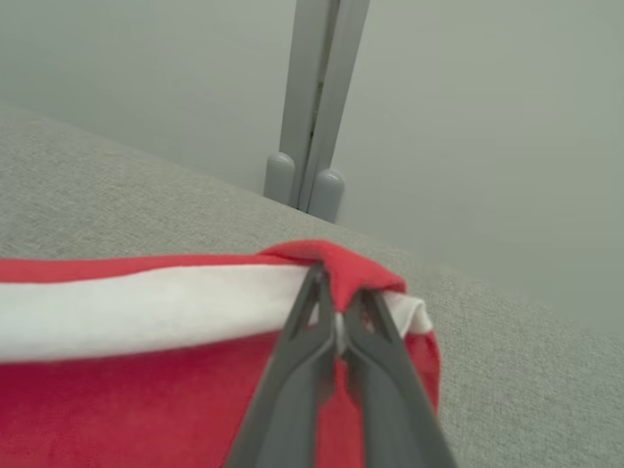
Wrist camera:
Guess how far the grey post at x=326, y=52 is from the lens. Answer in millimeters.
Around 510 mm.
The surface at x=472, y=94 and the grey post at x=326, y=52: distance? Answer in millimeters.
About 172 mm, straight-line.
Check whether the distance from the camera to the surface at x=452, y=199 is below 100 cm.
Yes
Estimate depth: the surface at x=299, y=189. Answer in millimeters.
I'd say 628 mm.
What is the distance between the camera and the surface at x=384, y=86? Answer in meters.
The depth is 0.505 m.
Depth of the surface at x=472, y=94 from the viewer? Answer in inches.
Depth: 18.8 in.
